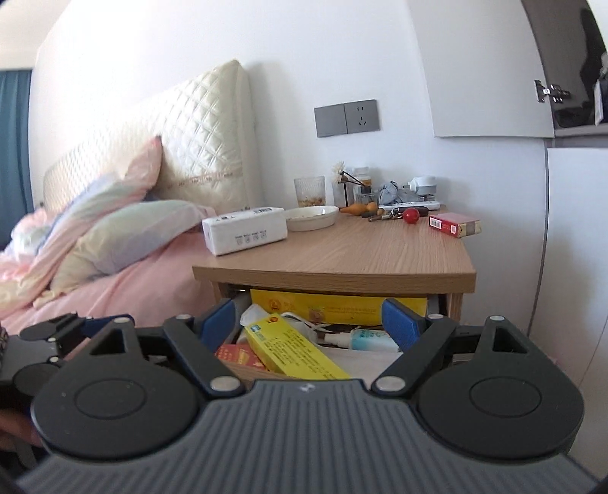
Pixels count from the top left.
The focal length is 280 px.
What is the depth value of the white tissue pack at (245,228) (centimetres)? 46.7 centimetres
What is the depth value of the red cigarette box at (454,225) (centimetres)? 39.1 centimetres
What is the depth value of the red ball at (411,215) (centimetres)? 50.8 centimetres
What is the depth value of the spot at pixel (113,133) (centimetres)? 89.9 centimetres
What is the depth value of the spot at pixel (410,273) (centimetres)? 29.7 centimetres
